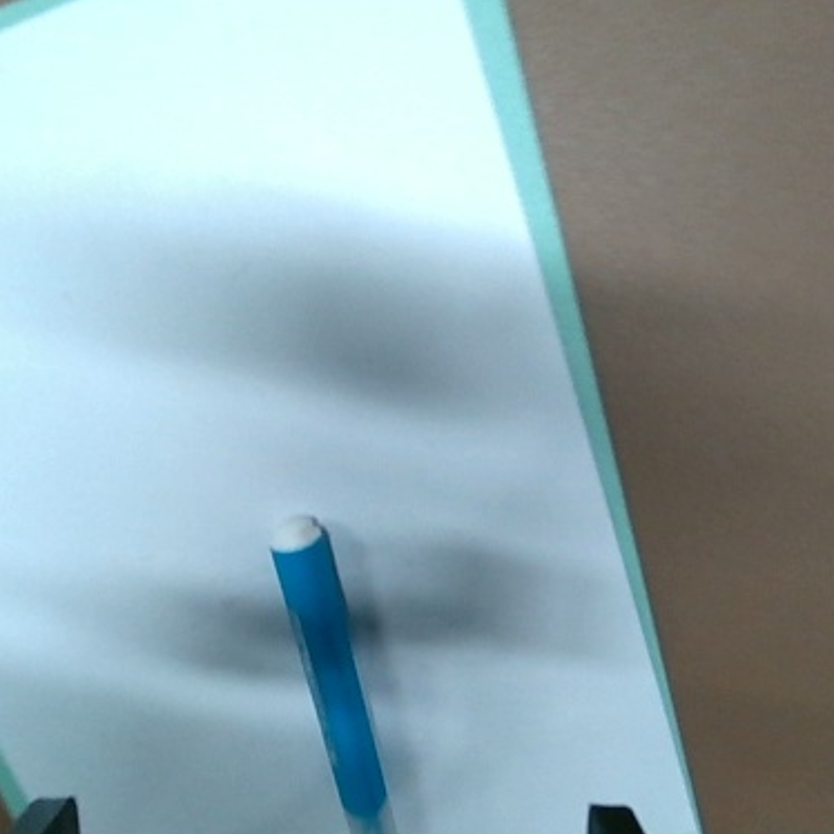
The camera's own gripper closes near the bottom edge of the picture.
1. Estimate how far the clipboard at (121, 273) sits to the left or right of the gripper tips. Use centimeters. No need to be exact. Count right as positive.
-6
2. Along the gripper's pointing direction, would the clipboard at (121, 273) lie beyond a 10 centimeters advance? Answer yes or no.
no
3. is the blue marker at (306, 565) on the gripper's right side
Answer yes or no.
no
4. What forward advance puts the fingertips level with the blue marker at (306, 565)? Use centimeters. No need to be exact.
9
